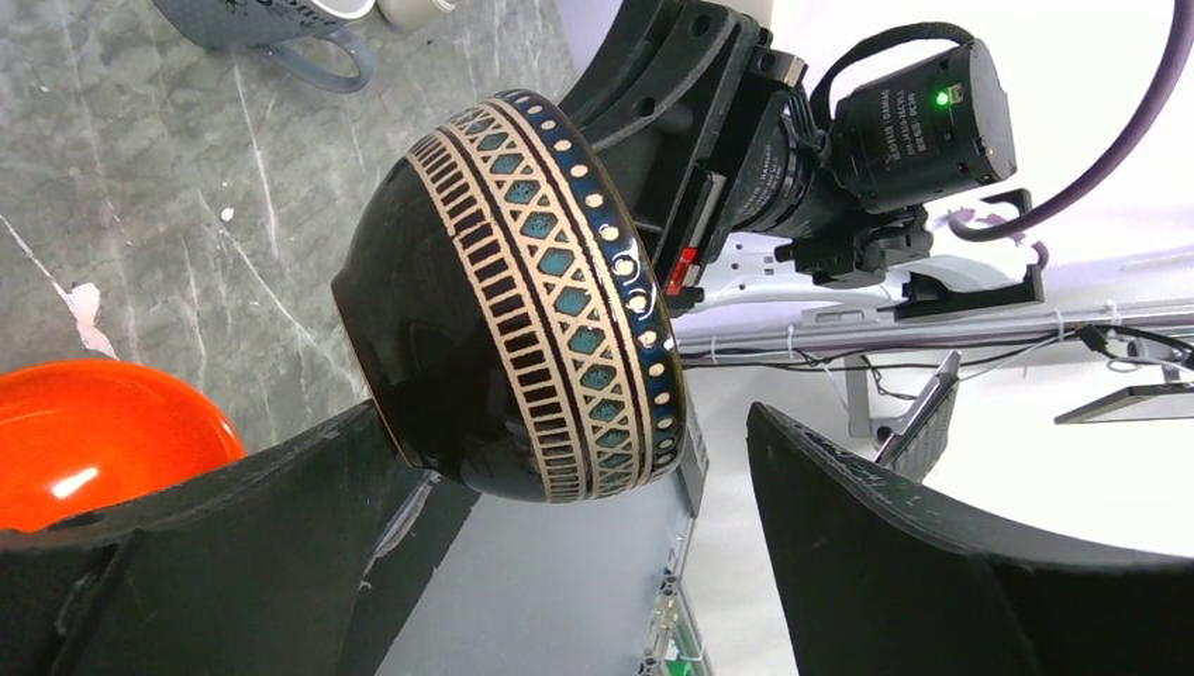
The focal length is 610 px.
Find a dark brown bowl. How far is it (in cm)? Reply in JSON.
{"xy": [494, 289], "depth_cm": 11.8}
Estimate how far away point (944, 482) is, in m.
1.114
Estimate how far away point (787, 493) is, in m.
0.116
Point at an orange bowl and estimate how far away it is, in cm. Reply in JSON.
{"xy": [113, 430], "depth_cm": 22.0}
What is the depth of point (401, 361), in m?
0.132
